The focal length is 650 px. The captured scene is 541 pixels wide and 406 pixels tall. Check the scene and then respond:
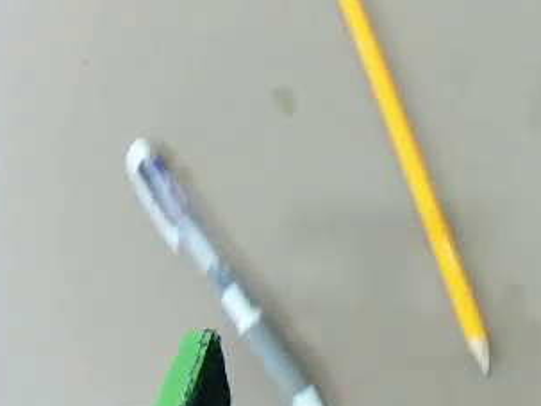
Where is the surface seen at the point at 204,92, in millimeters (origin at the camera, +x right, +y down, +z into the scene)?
(-30, -48, 280)

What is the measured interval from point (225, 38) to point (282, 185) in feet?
0.228

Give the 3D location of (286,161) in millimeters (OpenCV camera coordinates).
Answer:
(6, -17, 267)

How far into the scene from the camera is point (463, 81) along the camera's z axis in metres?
0.241

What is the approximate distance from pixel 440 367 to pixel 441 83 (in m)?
0.113

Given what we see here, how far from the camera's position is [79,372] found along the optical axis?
30.5cm

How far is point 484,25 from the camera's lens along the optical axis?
23.8cm

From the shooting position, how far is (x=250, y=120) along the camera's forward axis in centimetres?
27.2

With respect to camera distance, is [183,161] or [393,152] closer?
[393,152]

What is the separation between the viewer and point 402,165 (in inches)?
9.69

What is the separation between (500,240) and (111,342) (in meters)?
0.182

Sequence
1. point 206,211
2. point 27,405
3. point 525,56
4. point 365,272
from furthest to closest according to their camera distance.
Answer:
point 27,405, point 206,211, point 365,272, point 525,56

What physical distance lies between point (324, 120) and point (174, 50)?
0.078m

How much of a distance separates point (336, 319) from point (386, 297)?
0.023 meters

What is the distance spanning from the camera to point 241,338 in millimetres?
274

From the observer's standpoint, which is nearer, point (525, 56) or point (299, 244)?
point (525, 56)

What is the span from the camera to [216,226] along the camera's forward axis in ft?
0.910

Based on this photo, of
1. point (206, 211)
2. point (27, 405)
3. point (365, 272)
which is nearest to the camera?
point (365, 272)

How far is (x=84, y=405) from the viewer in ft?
0.998

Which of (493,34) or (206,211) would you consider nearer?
(493,34)

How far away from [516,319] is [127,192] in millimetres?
177

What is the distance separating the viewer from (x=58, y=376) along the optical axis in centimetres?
30.9

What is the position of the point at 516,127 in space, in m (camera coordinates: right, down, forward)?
(0.094, -0.028, 0.234)
